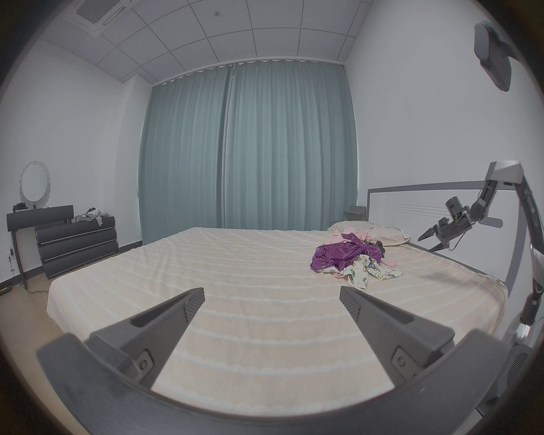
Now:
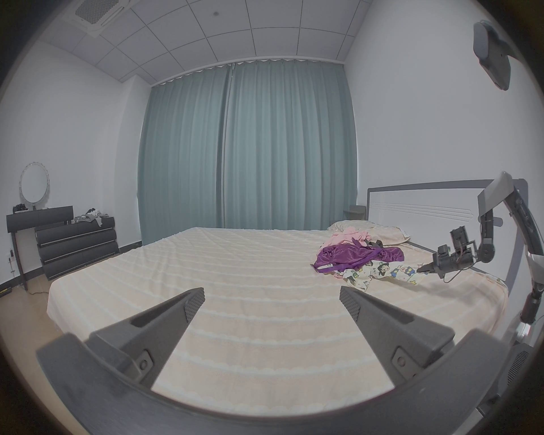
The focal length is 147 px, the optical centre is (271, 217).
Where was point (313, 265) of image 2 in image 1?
[312, 265]
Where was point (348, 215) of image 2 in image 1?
[348, 216]
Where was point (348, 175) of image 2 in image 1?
[348, 176]
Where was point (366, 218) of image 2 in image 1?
[366, 219]
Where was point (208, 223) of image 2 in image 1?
[208, 223]
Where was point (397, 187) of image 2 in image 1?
[397, 188]
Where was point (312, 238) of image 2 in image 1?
[312, 239]
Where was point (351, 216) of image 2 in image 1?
[351, 216]
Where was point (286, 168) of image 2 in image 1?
[286, 168]
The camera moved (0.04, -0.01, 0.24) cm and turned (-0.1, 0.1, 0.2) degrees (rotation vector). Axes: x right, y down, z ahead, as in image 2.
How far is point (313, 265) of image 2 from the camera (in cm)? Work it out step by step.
Same point in image 1: (312, 265)
Lens distortion: small
Without the rotation = (312, 265) rotated by (0.1, -0.1, -0.2) degrees = (312, 265)
Parallax in x = 312 - 313 = -1 px, too small to triangulate
Depth by eye ≈ 66.1 cm
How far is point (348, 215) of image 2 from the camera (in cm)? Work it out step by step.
Same point in image 1: (348, 216)
Lens distortion: too large to triangulate
Depth by eye ≈ 177.1 cm
